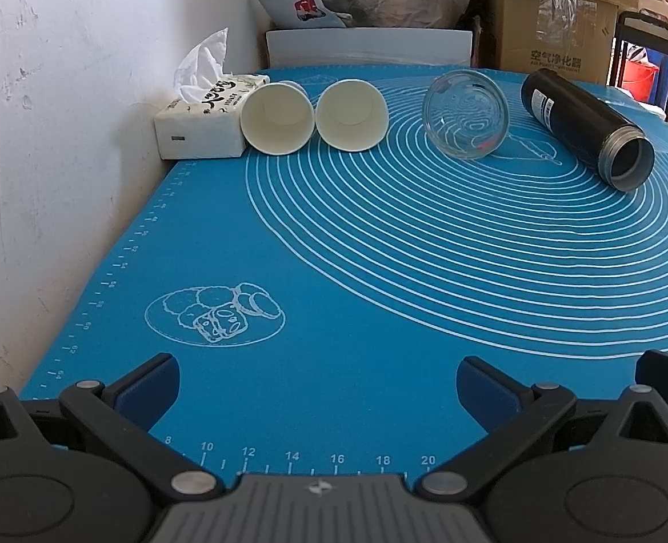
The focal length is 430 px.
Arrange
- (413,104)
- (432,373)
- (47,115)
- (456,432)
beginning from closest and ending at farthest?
(456,432) < (432,373) < (47,115) < (413,104)

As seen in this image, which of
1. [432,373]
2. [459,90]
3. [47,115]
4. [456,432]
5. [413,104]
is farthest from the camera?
[413,104]

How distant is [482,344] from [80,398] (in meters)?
0.191

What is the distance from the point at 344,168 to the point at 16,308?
28.6cm

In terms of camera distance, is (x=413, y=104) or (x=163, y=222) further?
(x=413, y=104)

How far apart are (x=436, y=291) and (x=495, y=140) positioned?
19.3 centimetres

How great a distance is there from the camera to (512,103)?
1.692ft

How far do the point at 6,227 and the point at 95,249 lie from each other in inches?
3.92

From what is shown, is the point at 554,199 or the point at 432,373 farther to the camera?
the point at 554,199

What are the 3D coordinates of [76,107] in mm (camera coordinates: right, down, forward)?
(-192, -121, 260)

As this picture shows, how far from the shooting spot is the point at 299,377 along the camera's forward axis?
205 millimetres

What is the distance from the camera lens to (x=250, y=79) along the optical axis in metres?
0.434

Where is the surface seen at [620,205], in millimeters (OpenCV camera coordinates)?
(256, -56, 316)

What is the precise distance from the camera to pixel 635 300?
22.9cm

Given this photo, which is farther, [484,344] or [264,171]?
[264,171]

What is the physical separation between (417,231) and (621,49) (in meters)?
0.779

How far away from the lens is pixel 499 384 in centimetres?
11.0

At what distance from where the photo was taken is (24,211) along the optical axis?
0.723 feet

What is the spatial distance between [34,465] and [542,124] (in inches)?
21.00

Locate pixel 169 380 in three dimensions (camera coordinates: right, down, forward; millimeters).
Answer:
(-53, 36, 129)

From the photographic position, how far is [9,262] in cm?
20.8

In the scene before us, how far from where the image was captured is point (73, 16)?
0.759 ft

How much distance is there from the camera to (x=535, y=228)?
0.293 m
